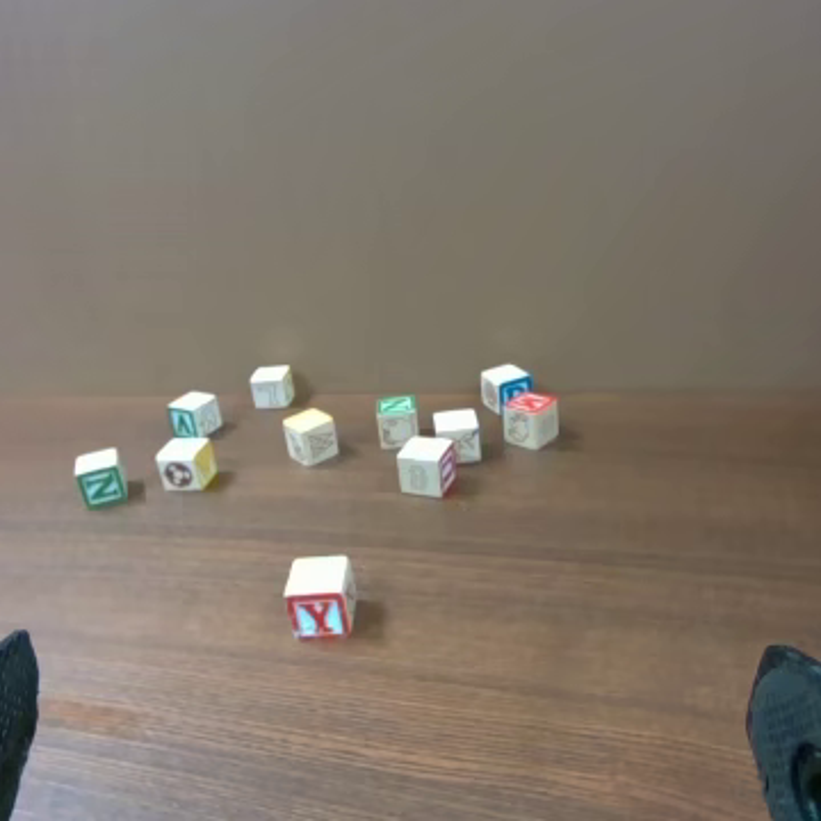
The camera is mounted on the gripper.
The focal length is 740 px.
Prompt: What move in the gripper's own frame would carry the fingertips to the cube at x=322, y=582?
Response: 3.8 cm to the left, 16.9 cm down, 23.8 cm forward

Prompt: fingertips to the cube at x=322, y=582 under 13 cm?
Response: No

